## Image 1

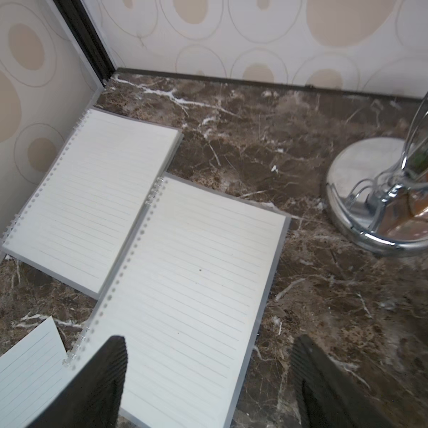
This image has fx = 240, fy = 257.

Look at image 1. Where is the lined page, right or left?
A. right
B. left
B
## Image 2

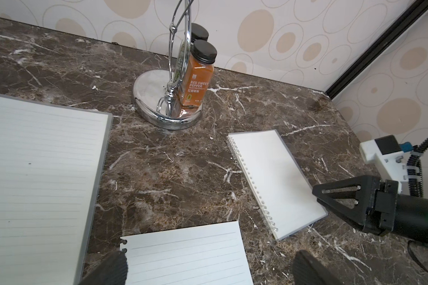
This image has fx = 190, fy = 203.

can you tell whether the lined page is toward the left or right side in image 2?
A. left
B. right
A
